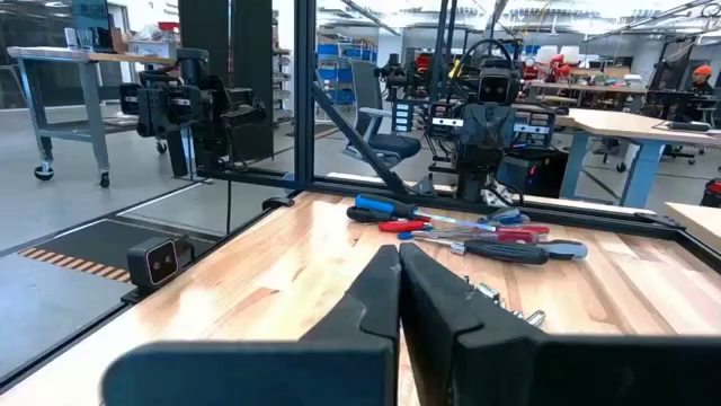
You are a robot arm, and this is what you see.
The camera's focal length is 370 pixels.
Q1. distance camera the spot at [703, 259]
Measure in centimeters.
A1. Approximately 55 cm.

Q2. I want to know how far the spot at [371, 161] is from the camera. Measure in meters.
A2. Around 0.77 m.

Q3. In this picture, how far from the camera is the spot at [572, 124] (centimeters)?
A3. About 187 cm from the camera.

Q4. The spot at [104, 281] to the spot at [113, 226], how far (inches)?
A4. roughly 24 in

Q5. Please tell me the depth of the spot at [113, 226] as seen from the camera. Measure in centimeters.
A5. The spot at [113, 226] sits about 192 cm away.

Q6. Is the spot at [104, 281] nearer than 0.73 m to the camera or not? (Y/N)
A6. N

